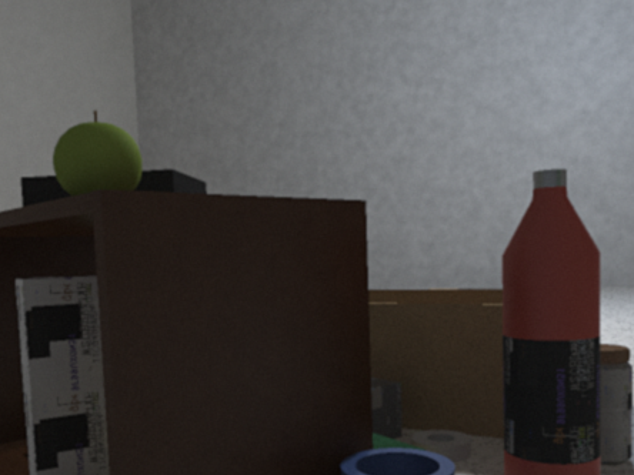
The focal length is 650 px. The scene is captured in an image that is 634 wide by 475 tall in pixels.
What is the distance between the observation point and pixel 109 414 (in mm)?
452

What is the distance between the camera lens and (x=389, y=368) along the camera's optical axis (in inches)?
34.35

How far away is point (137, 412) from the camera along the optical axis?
0.459 m

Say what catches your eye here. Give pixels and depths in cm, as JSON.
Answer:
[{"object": "bottle", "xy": [551, 351], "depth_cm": 58.9}]

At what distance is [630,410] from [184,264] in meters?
0.512

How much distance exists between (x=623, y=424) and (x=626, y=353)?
0.252 feet

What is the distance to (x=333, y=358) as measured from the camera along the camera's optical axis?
60.2 centimetres

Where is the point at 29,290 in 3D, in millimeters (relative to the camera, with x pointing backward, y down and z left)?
(-596, 50, 268)

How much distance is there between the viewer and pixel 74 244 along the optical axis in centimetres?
87.7

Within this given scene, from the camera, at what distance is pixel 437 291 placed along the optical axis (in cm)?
114.6

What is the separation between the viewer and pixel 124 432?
45.1 cm

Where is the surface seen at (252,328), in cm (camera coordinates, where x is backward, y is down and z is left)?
(-53.7, 7.7, 5.4)

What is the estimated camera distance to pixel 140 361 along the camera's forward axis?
0.463 meters
